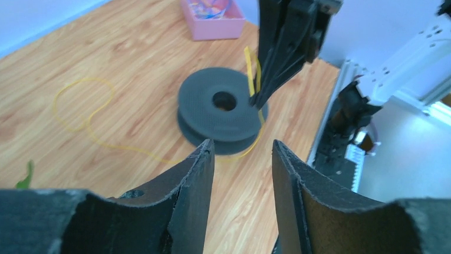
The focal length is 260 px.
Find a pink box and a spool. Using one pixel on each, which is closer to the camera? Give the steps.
Pink box: at (224, 28), depth ≈ 73.8 cm
Spool: at (217, 116), depth ≈ 52.8 cm
Compare the depths: 52.8 < 73.8
Answer: spool
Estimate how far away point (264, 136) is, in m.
0.612
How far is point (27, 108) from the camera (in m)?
0.508
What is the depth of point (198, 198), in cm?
9.3
